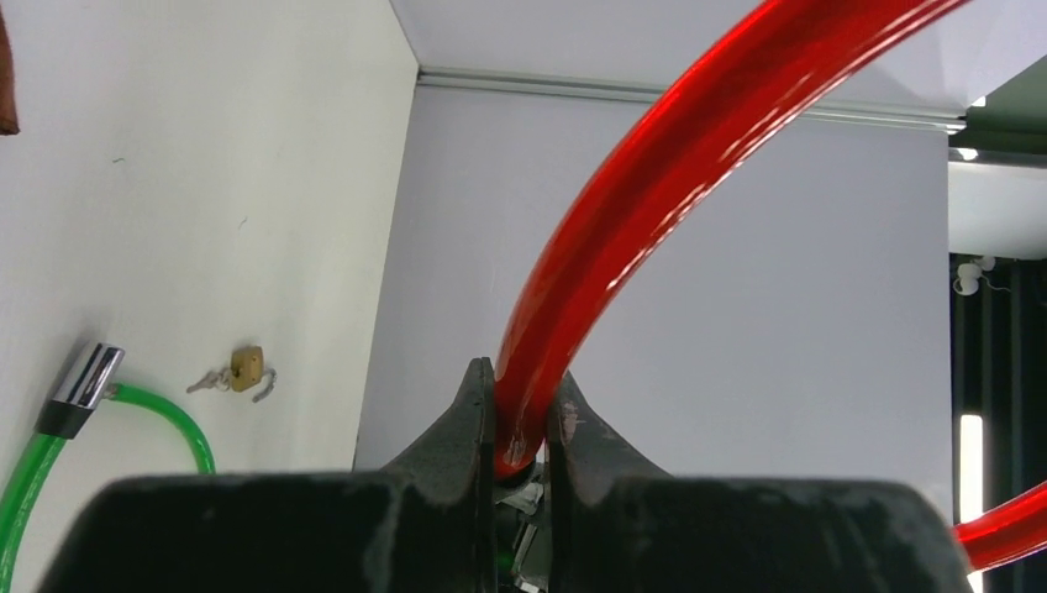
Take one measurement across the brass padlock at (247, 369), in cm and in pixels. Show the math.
Actual size ~ 3.8 cm
Edges: (247, 347), (247, 388)
Size in pixels = 388 - 347 = 41 px
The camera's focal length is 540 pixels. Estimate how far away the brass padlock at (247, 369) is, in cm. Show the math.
Distance from the camera = focal length * actual size / size in pixels = 540 * 3.8 / 41 = 50.0 cm
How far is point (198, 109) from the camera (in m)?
0.41
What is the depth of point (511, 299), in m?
0.91
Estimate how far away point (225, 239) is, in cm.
45.9
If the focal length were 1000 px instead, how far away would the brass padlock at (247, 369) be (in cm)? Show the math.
Distance from the camera = focal length * actual size / size in pixels = 1000 * 3.8 / 41 = 92.7 cm
